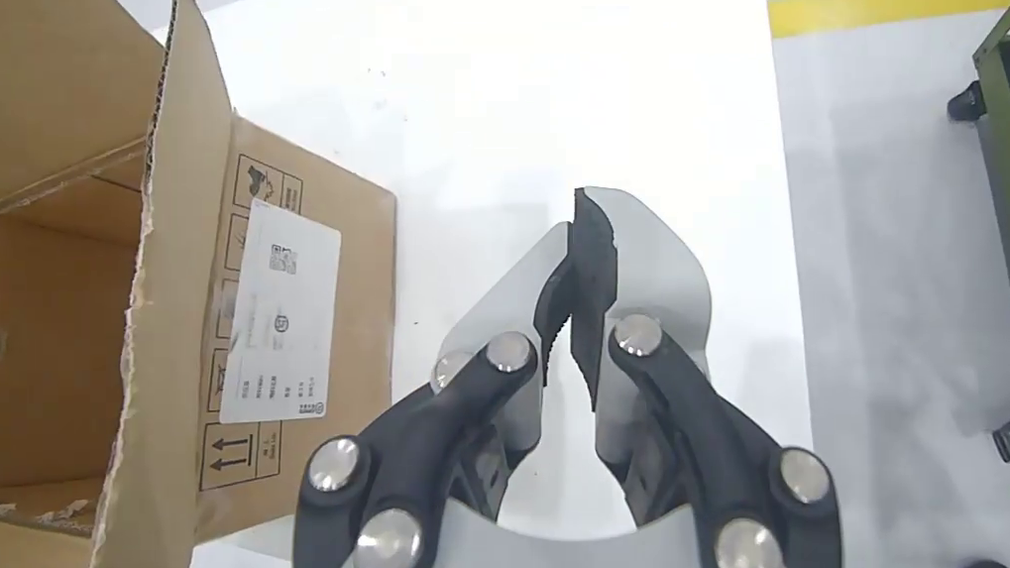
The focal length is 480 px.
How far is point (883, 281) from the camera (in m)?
0.828
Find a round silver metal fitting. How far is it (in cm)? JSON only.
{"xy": [388, 547], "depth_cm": 5.6}
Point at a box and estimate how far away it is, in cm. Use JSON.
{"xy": [110, 162], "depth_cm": 32.1}
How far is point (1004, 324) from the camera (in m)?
0.752
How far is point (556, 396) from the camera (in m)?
0.341
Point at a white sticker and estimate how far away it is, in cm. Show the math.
Pixel: (282, 321)
Opposite edges: (272, 420), (296, 214)
Size in the image = sqrt((296 - 272)**2 + (420 - 214)**2) = 207 px
Real size ~ 12.7 cm
Distance from the camera = focal length * real size / size in the image = 480 * 12.7 / 207 = 29.4 cm
